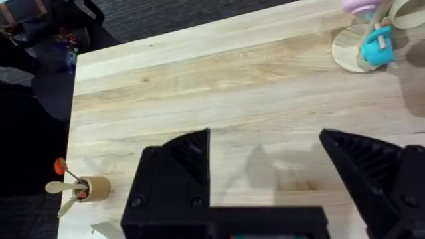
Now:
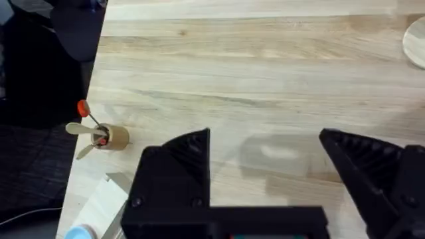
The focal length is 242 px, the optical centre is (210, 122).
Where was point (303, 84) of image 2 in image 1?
[257, 105]
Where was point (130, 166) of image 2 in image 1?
[115, 214]
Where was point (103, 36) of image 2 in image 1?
[75, 95]
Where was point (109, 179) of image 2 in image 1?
[94, 231]
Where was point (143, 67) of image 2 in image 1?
[115, 117]
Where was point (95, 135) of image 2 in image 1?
[75, 190]
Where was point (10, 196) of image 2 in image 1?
out of view
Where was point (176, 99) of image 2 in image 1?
[148, 140]
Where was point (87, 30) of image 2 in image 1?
[66, 90]
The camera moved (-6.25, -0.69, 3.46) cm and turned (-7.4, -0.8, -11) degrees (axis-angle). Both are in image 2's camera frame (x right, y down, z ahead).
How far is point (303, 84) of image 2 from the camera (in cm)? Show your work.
In image 1: (257, 105)
Lens distortion: small
Corrected for the turn = (257, 105) rotated by (7.4, 0.8, 11) degrees = (267, 83)
Disparity in x = 267 − 303 = -36 px
Pixels from centre = 267 − 210 = 57 px
Depth = (focal length × move right − pixels from centre × move ahead) / disparity = (242 × (-6.25) − 57 × 3.46) / (-36) = (-1512.5 − 197.22) / (-36) = -1709.72 / (-36) = 47.5 cm
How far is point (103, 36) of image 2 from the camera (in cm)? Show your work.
In image 1: (75, 95)
Lens distortion: small
Corrected for the turn = (75, 95) rotated by (7.4, 0.8, 11) degrees = (86, 37)
Disparity in x = 86 − 103 = -17 px
Pixels from centre = 86 − 210 = -124 px
Depth = (focal length × move right − pixels from centre × move ahead) / disparity = (242 × (-6.25) − (-124) × 3.46) / (-17) = (-1512.5 − (-429.04)) / (-17) = -1083.46 / (-17) = 63.7 cm
